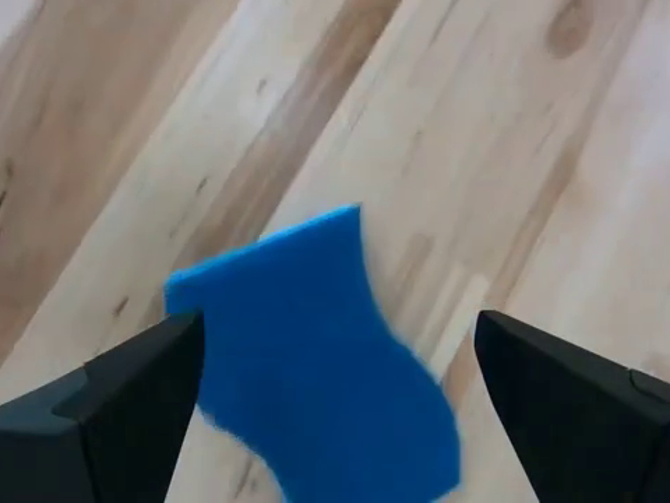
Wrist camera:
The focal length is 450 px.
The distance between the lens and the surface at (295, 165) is 0.147 m.
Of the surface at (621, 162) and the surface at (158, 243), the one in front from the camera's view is the surface at (158, 243).
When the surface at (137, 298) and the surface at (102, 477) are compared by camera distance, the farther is the surface at (137, 298).
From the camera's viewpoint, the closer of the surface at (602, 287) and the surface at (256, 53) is the surface at (256, 53).
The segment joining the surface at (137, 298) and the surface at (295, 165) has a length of 0.064 m.
